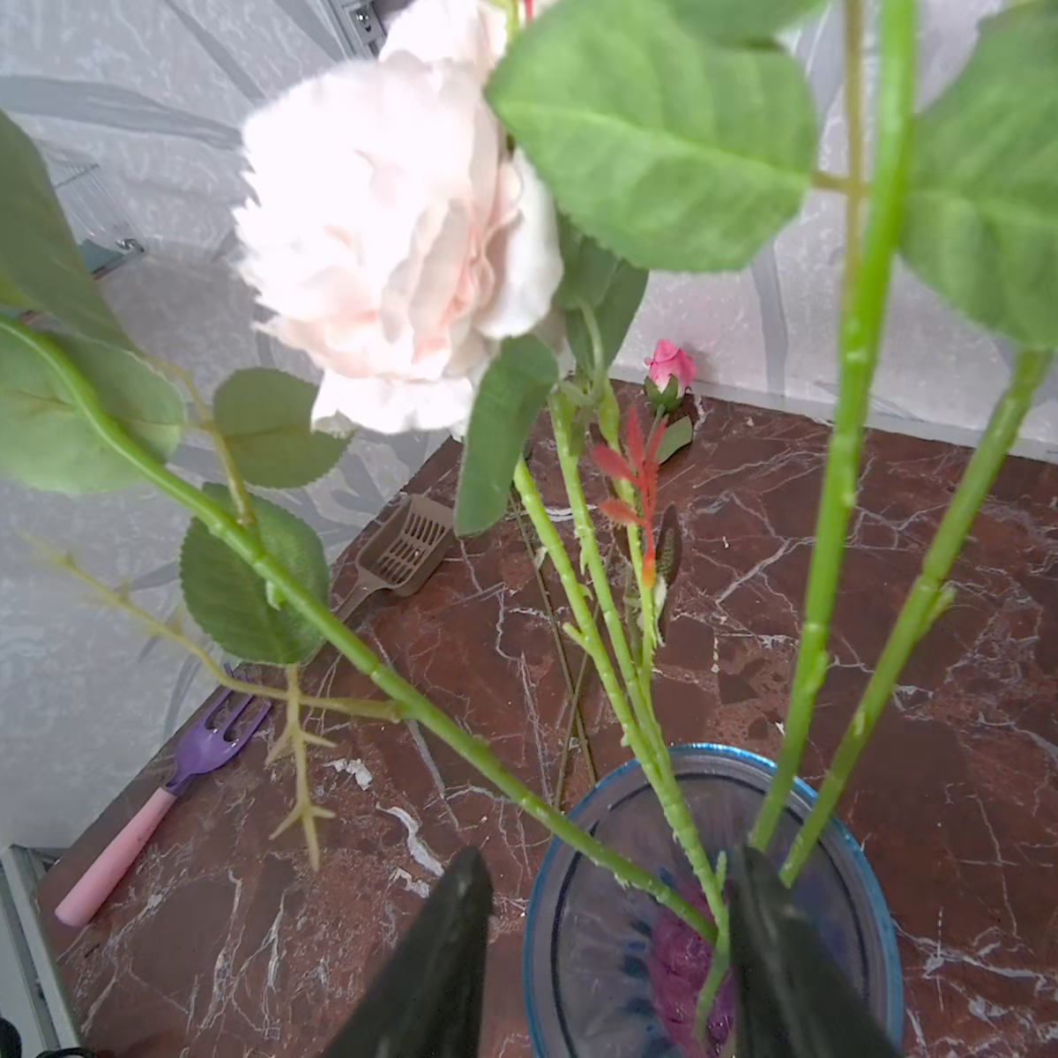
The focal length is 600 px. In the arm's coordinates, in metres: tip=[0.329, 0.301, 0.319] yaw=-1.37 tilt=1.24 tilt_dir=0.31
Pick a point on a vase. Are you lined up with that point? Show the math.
Vase: pixel (613, 960)
Where the gripper would land if lowered vertically: (782, 1050)
Gap right in the picture ≈ -0.032 m
Gap up in the picture ≈ 0.010 m
Picture right, in the arm's axes = (cos(yaw), sin(yaw)) = (cos(-1.37), sin(-1.37)) = (0.199, -0.980)
Picture up, in the arm's axes = (-sin(yaw), cos(yaw)) = (0.980, 0.199)
Move = gap right * picture right + gap up * picture up = -0.032 * (0.199, -0.980) + 0.010 * (0.980, 0.199) = (0.003, 0.033) m
Goal = tip + move = (0.329, 0.301) + (0.003, 0.033) = (0.332, 0.334) m
Length of the move = sqrt(0.003^2 + 0.033^2) = 0.033 m
Lined up (within 0.02 m)? 0.033 >= 0.02, so no
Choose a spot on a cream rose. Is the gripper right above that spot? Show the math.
Cream rose: pixel (401, 262)
Where the gripper would land if lowered vertically: (782, 1050)
Gap right in the picture ≈ -0.011 m
Gap up in the picture ≈ 0.073 m
Picture right, in the arm's axes = (cos(yaw), sin(yaw)) = (cos(-1.37), sin(-1.37)) = (0.199, -0.980)
Picture up, in the arm's axes = (-sin(yaw), cos(yaw)) = (0.980, 0.199)
Move = gap right * picture right + gap up * picture up = -0.011 * (0.199, -0.980) + 0.073 * (0.980, 0.199) = (0.069, 0.025) m
Goal = tip + move = (0.329, 0.301) + (0.069, 0.025) = (0.398, 0.326) m
Length of the move = sqrt(0.069^2 + 0.025^2) = 0.073 m
Lined up (within 0.02 m)? 0.073 >= 0.02, so no
